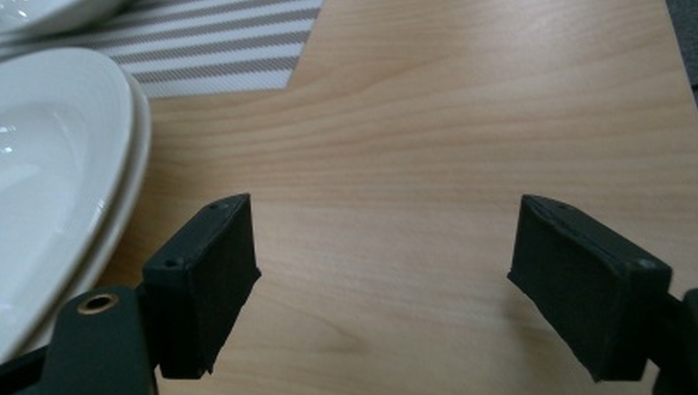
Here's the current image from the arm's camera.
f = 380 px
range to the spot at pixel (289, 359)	4.9 inches
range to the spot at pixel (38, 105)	7.3 inches
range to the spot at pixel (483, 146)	5.7 inches
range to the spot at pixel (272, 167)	6.8 inches
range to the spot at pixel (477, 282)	4.7 inches
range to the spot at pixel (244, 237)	3.6 inches
